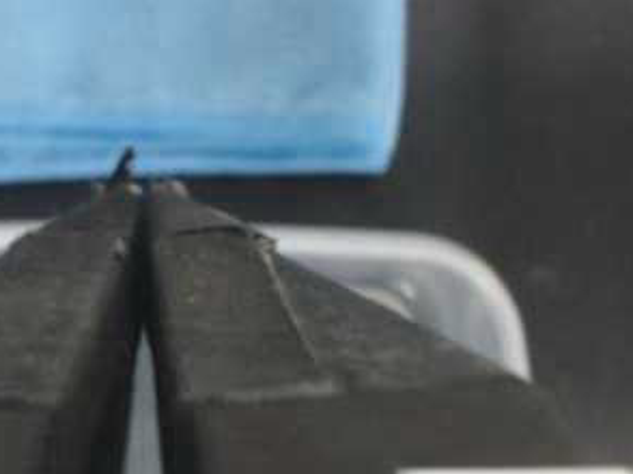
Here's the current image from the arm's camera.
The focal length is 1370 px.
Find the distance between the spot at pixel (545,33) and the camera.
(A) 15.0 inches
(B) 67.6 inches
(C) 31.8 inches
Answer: A
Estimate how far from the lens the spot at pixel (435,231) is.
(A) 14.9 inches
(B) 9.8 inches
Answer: A
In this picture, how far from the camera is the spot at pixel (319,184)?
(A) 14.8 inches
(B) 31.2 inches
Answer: A
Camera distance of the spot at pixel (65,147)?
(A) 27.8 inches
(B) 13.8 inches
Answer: B
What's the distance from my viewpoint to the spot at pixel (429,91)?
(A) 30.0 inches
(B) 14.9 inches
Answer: B
